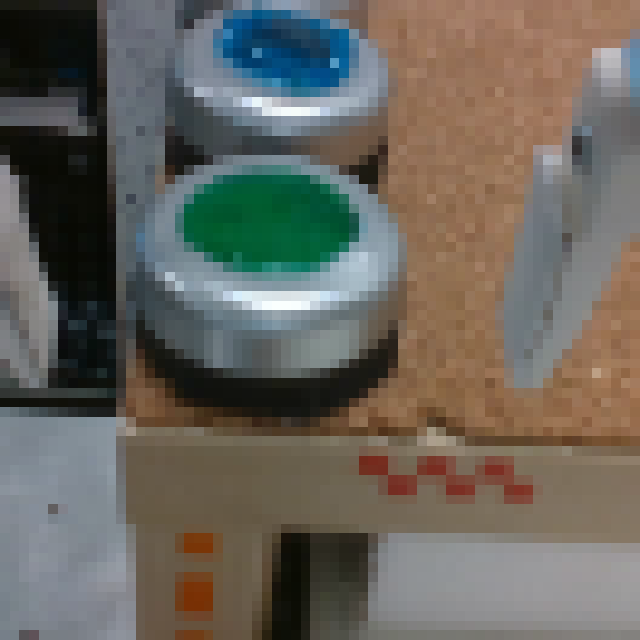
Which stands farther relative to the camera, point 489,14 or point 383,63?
point 489,14

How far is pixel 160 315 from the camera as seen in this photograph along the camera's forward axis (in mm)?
249

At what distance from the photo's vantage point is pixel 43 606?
2.287ft

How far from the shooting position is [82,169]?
1.791m

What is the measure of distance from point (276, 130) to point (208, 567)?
0.128 metres

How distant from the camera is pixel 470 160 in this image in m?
0.355

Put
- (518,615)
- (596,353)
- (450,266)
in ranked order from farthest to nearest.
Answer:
(518,615), (450,266), (596,353)

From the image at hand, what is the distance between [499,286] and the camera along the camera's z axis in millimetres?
305

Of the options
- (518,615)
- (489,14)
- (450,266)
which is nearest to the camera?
(450,266)

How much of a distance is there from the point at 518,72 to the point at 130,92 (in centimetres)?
97.7

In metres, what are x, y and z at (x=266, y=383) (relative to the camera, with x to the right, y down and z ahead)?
(-0.013, 0.015, 0.247)

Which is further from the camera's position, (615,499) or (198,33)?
(198,33)

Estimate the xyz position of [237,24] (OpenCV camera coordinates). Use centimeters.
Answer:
(-2.5, -9.1, 31.5)

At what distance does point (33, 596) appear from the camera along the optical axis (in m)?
0.702

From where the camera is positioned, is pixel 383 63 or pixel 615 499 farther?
pixel 383 63

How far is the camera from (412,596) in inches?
13.11

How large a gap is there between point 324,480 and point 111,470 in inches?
21.59

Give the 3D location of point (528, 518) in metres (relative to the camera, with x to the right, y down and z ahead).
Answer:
(0.057, 0.055, 0.280)

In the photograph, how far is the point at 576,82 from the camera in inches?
15.84

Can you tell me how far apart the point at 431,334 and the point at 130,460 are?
90 mm

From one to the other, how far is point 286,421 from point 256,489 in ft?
0.076

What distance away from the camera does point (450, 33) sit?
1.391 feet

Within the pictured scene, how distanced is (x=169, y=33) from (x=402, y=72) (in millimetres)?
917
